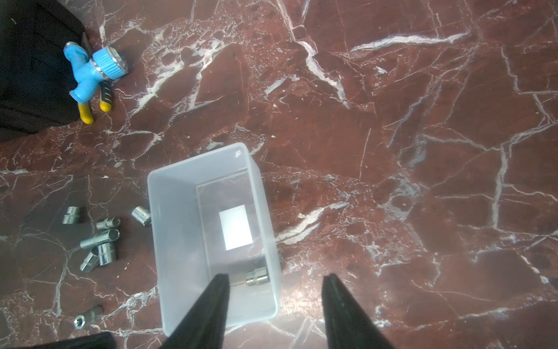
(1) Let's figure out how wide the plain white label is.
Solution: Something like 3.5 cm.
